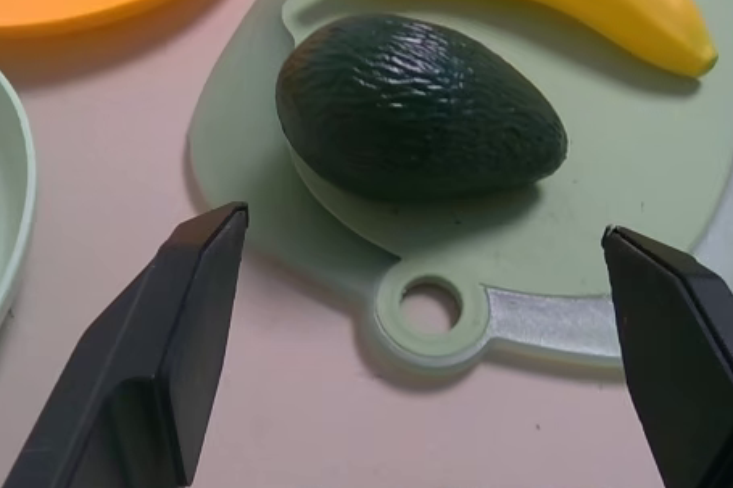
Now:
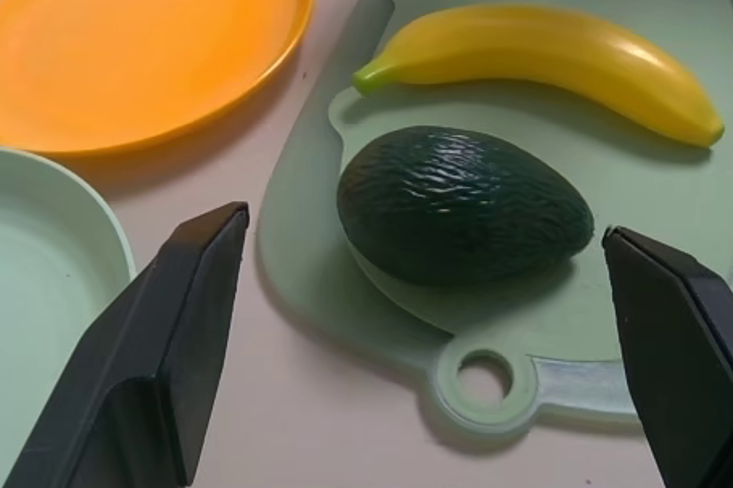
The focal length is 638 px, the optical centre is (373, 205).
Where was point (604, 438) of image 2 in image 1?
[558, 380]
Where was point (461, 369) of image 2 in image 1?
[405, 296]
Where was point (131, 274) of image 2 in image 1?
[30, 163]
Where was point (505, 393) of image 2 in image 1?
[451, 324]
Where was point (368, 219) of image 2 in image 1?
[308, 112]
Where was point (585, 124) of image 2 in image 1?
[566, 45]
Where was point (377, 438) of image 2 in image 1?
[303, 366]
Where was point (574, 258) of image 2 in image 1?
[541, 182]
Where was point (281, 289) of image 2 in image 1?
[209, 196]
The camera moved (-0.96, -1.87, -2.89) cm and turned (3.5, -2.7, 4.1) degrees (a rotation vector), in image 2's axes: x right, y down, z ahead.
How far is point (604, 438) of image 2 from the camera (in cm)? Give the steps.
In image 1: (558, 380)
Lens distortion: small
With the camera's turn undone = (558, 380) rotated by (-3.5, 2.7, -4.1) degrees = (609, 410)
Shift in y = 410 − 438 = -28 px
Pixels from centre = 410 − 205 = 205 px
Depth = (focal length × move down − pixels from centre × move ahead) / shift = (638 × (-1.87) − 205 × (-2.89)) / (-28) = (-1193.06 − (-592.45)) / (-28) = -600.61 / (-28) = 21.5 cm
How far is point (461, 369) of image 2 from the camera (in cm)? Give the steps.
In image 1: (405, 296)
Lens distortion: small
With the camera's turn undone = (405, 296) rotated by (-3.5, 2.7, -4.1) degrees = (444, 333)
Shift in y = 333 − 369 = -36 px
Pixels from centre = 333 − 205 = 128 px
Depth = (focal length × move down − pixels from centre × move ahead) / shift = (638 × (-1.87) − 128 × (-2.89)) / (-36) = (-1193.06 − (-369.92)) / (-36) = -823.14 / (-36) = 22.9 cm
